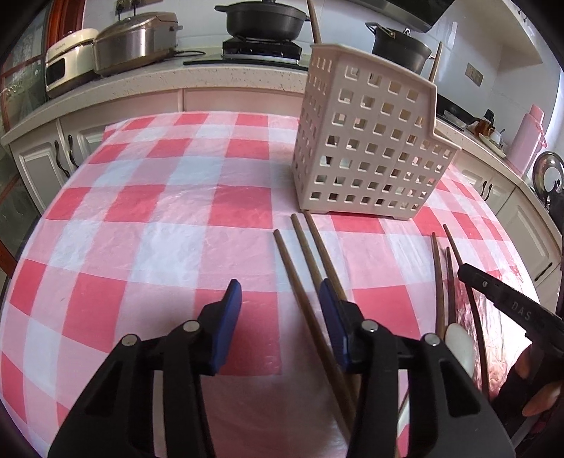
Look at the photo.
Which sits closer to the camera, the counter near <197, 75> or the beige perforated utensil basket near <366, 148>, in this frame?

The beige perforated utensil basket.

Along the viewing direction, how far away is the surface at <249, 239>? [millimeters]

172 mm from the camera.

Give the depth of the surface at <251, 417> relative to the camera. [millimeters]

The camera is 87 mm from the surface at <251, 417>.

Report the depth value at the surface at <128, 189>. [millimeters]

Depth: 191 mm.

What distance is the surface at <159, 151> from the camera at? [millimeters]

About 247 mm from the camera.

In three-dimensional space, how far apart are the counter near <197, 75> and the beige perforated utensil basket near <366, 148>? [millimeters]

About 331 mm apart.

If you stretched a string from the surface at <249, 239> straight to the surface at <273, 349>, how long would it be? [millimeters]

Best guess: 87 mm.

